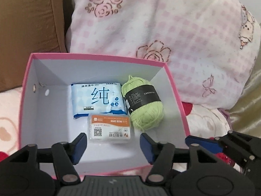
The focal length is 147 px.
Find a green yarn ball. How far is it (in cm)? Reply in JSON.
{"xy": [145, 108], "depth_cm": 29.2}
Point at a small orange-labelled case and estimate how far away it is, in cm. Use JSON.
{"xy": [109, 128], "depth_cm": 28.5}
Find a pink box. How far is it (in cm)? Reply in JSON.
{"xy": [27, 90], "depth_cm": 21.0}
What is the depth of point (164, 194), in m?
0.048
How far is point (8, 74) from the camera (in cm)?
25.3
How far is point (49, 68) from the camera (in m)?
0.267
